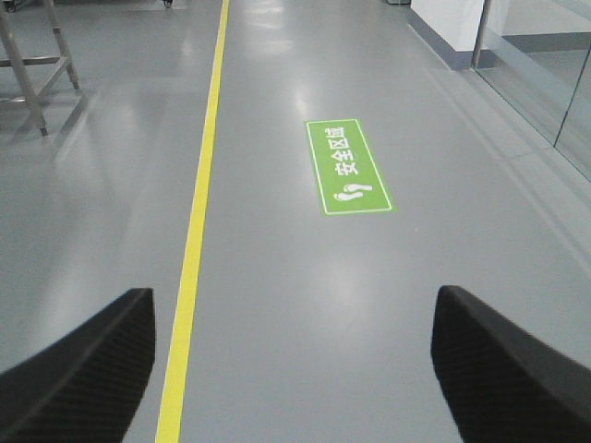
- For my depth test, please say which of pixel (x=157, y=381) and pixel (x=349, y=41) is the farther object.
A) pixel (x=349, y=41)
B) pixel (x=157, y=381)
- A
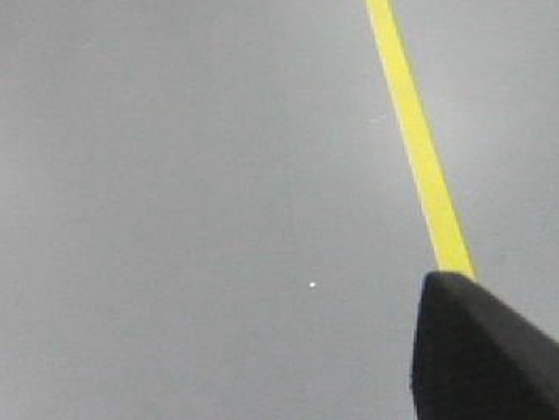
- For my depth test, please say which of pixel (x=67, y=11) and pixel (x=428, y=237) is the farther object.
A) pixel (x=428, y=237)
B) pixel (x=67, y=11)
- B
